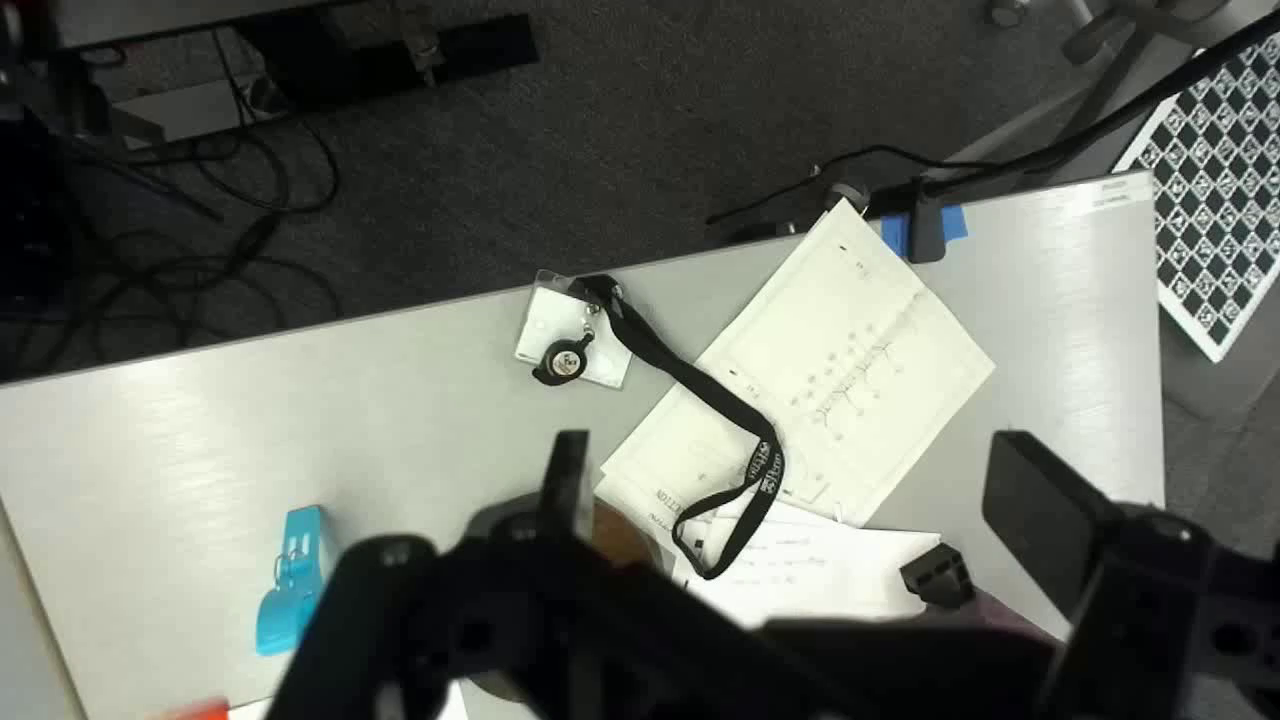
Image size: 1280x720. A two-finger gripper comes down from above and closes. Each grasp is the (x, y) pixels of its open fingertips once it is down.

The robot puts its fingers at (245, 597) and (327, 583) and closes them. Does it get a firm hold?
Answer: Yes

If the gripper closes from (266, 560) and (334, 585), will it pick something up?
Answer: No

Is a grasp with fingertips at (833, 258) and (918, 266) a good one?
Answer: No

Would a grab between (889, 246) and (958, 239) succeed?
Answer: Yes

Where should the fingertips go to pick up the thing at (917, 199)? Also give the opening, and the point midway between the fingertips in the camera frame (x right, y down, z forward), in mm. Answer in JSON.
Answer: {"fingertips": [[892, 221], [950, 220]], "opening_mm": 53, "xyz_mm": [225, -113, 592]}

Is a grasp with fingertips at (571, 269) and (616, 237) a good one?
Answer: No

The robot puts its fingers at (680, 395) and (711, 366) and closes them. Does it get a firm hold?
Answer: Yes

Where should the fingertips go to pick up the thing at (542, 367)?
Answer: [[672, 396], [715, 362]]

